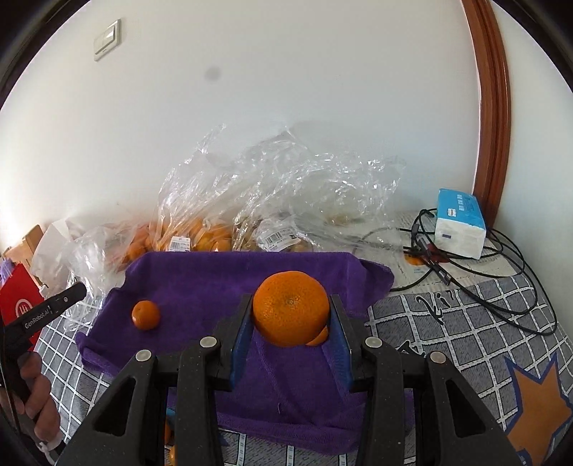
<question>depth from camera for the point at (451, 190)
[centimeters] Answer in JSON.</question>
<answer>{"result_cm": 34.3}</answer>
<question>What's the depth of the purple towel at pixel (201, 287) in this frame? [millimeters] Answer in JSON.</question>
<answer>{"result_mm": 290}</answer>
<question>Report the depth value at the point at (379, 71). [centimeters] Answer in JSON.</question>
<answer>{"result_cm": 27.2}</answer>
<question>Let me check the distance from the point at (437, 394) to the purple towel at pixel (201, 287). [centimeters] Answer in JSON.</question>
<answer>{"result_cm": 30.0}</answer>
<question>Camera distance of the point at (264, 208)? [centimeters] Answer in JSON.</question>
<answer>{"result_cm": 34.6}</answer>
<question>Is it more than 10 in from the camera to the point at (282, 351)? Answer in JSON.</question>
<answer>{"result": false}</answer>
